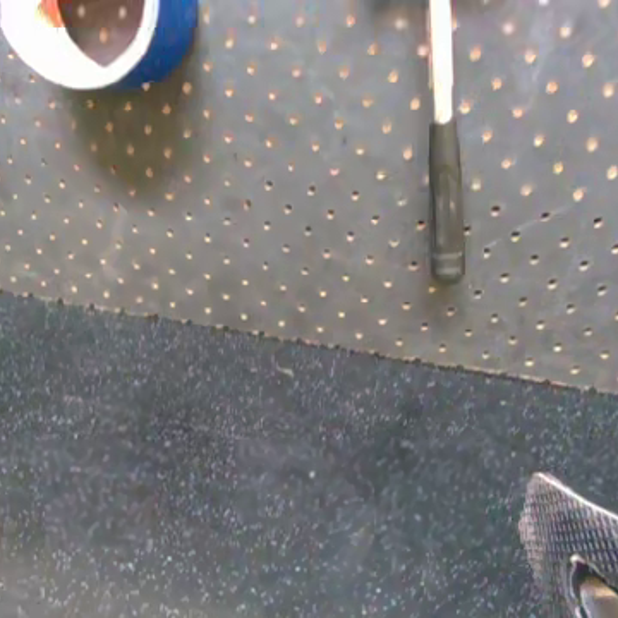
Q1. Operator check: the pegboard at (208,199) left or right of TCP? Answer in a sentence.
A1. Horizontally, the pegboard is offset from the gripper to the left.

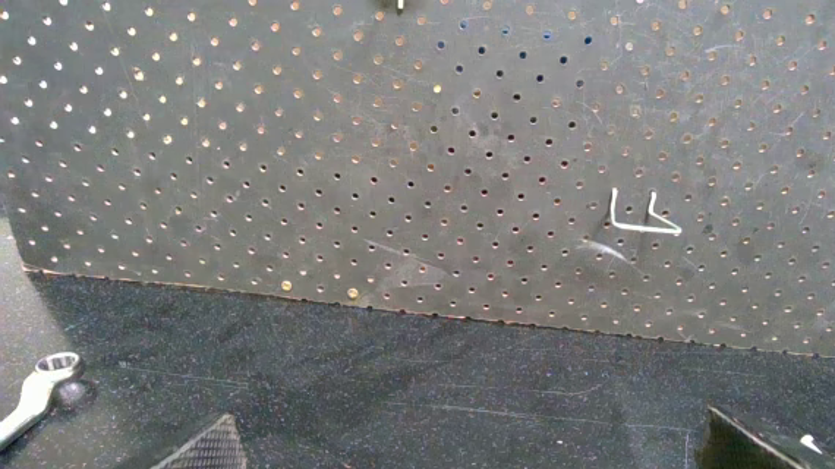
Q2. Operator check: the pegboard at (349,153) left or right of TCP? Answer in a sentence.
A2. Horizontally, the pegboard is offset from the gripper to the left.

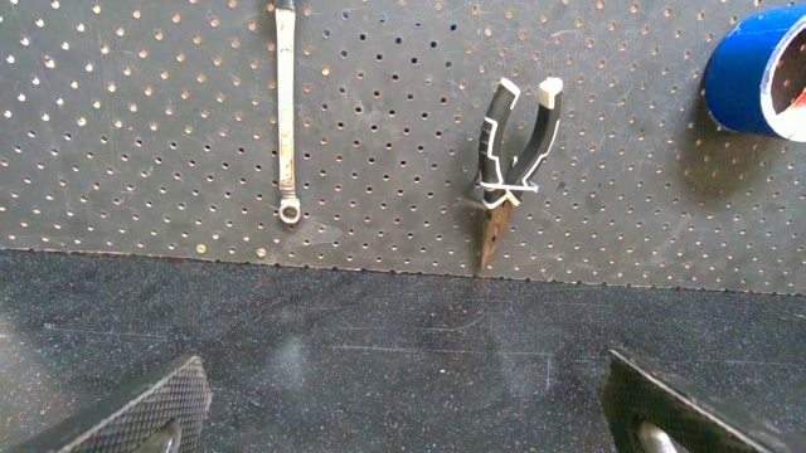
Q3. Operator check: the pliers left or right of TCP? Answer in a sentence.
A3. Horizontally, the pliers are offset from the gripper to the right.

